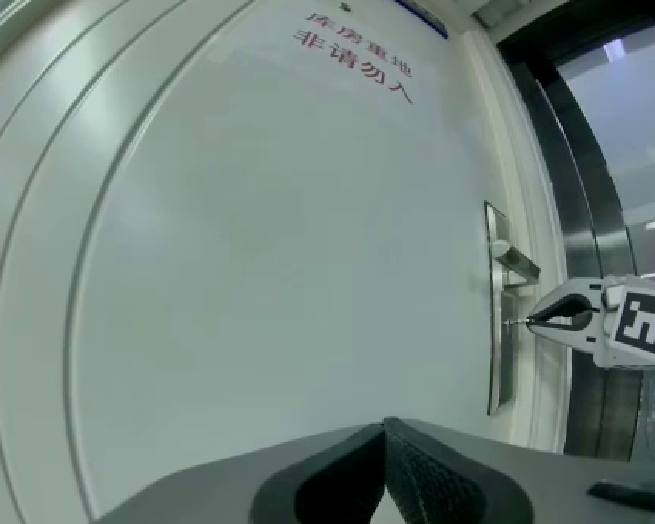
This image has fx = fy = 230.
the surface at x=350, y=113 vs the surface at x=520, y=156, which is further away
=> the surface at x=520, y=156
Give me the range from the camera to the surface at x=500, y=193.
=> 36.5 cm
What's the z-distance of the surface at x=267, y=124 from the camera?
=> 20.3 cm
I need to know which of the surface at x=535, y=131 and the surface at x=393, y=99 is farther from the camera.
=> the surface at x=535, y=131
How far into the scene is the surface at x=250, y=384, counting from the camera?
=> 14.3 cm
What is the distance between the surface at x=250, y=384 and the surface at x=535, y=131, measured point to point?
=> 108.8 cm
